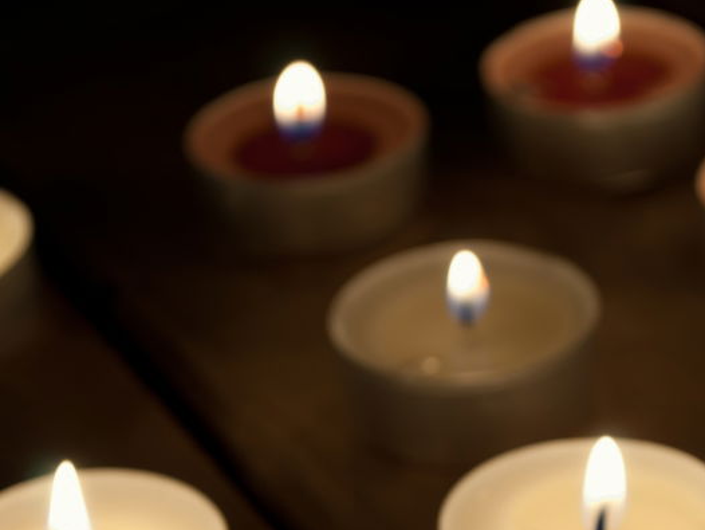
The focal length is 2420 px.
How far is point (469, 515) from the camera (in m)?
0.304
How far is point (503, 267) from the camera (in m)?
0.352
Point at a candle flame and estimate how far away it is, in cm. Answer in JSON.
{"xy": [70, 523], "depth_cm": 29.8}
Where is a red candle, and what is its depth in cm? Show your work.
Position in the image: (308, 160)
Opposite edges: (196, 168), (424, 149)
Size in the image = √((424 - 196)² + (168 - 149)²) = 229 px
True size ≈ 3.6 cm
Distance from the camera = focal length × true size / size in the image = 2420 × 3.6 / 229 = 38.0 cm
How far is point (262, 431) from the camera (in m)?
0.338
